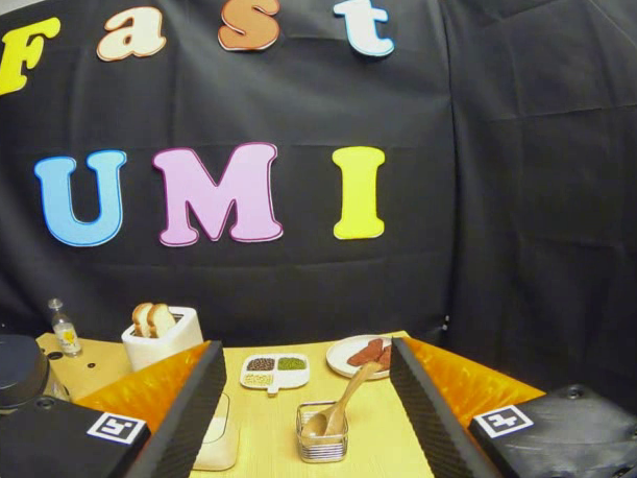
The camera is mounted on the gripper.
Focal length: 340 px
- Which would the camera see as farther away: the surface at <413, 6> or the surface at <162, 53>?
= surface at <413, 6>
- Report the depth value at the surface at <60, 226>. I need it in centimeters.
= 78.2
- Now find how far the surface at <582, 165> is from the surface at <60, 226>. I need it in centimeters.
= 148.4
- The surface at <349, 57> and the surface at <318, 105>: distance? I need it in centimeters.
= 25.6
- Need to know if the surface at <123, 404> is further from the camera than the surface at <349, 57>.
= Nope.
- Depth reading at the surface at <318, 105>? I need it in centimeters.
= 96.9
- What's the range from the camera to the surface at <582, 165>? I need it in centimeters.
= 67.1
